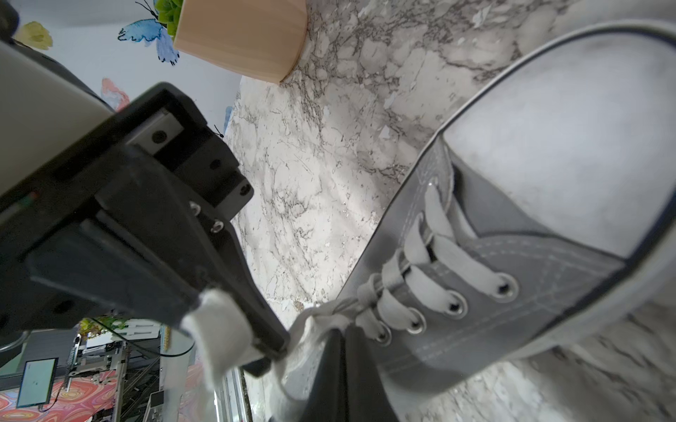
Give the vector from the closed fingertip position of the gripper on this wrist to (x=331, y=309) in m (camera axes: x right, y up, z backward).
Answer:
(-0.004, 0.004, -0.023)

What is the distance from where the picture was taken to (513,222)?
75 millimetres

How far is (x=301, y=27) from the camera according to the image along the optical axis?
0.29 meters

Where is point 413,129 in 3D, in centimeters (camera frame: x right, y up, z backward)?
(5.0, 5.0, -16.0)

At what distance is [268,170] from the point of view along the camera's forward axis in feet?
1.08

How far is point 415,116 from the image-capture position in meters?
0.16

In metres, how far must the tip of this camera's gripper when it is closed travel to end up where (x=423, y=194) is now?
0.07

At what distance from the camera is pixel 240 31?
0.824ft

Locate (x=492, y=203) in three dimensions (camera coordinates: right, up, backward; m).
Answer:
(0.052, 0.002, -0.081)

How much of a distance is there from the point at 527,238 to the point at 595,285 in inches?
0.81

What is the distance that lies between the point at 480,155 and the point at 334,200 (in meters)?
0.14

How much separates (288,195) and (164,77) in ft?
1.48

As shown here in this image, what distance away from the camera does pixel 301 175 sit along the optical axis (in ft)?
0.86

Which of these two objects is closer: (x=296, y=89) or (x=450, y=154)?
(x=450, y=154)

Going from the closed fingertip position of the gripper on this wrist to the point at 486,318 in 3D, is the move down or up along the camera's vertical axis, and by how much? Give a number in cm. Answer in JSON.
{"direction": "up", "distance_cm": 1.7}

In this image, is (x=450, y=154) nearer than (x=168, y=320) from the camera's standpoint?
No

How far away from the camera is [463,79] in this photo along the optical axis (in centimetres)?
13.9

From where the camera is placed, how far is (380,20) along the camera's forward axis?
7.84 inches

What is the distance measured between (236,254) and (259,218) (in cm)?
23.4

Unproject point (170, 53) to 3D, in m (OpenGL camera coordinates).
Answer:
(-0.346, 0.297, -0.482)

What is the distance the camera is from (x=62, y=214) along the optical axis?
0.07 meters

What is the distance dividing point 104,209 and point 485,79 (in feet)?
0.57

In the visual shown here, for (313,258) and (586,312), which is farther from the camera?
(313,258)

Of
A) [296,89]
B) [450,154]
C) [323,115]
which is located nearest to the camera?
[450,154]

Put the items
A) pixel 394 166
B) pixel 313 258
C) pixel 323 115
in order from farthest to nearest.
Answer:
pixel 323 115
pixel 313 258
pixel 394 166

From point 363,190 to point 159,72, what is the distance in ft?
1.82

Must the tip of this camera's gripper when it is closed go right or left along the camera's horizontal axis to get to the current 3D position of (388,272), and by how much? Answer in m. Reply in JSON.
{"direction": "right", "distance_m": 0.020}
